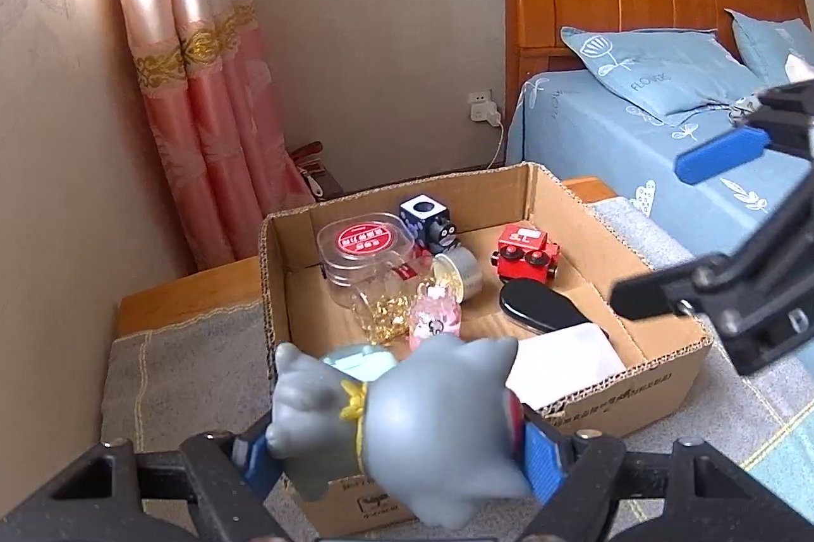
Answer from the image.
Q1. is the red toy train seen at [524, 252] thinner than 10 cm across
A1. yes

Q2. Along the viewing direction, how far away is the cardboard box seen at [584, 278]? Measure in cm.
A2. 37.4 cm

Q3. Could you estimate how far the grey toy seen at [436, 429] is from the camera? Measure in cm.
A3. 11.3 cm

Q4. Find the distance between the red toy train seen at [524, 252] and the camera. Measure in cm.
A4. 36.1 cm

